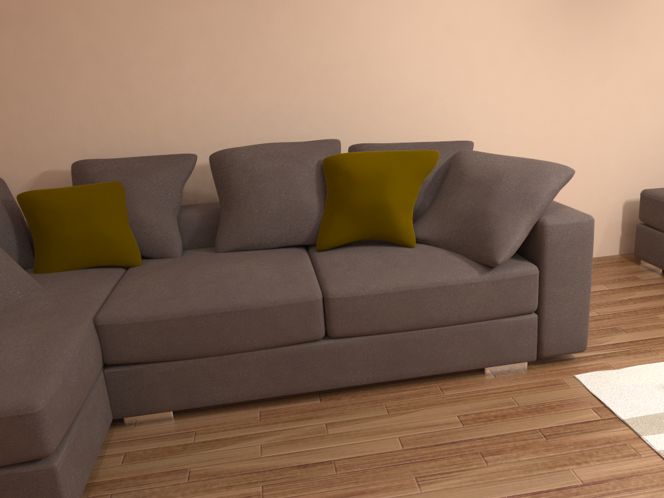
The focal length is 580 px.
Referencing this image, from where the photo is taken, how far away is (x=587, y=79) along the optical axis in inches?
155

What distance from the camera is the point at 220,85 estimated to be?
363 cm

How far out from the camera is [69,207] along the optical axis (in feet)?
10.0

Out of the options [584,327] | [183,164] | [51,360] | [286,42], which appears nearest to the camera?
[51,360]

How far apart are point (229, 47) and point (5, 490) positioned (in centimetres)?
268

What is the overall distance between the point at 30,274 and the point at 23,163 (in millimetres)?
942

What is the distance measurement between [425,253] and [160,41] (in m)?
2.09

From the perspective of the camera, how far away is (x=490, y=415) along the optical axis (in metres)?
2.50

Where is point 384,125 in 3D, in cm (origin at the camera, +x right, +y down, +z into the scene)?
(35, -83, 384)

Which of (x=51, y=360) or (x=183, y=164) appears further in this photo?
(x=183, y=164)

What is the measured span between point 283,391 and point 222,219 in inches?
43.1

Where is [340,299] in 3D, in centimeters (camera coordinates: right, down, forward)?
(4, 23, 258)

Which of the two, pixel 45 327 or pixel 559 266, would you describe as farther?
pixel 559 266

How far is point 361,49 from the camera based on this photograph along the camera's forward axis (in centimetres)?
369

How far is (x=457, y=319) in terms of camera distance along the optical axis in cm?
268

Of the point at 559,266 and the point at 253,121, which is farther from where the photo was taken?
the point at 253,121

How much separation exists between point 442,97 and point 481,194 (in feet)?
4.15

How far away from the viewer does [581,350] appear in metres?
2.84

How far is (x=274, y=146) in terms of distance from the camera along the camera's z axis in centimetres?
332

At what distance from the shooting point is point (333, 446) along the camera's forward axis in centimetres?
238

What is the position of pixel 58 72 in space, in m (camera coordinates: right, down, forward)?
(-1.66, -1.07, 3.48)

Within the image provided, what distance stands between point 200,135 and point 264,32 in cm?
76

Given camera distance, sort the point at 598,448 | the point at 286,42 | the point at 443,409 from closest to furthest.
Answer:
the point at 598,448, the point at 443,409, the point at 286,42
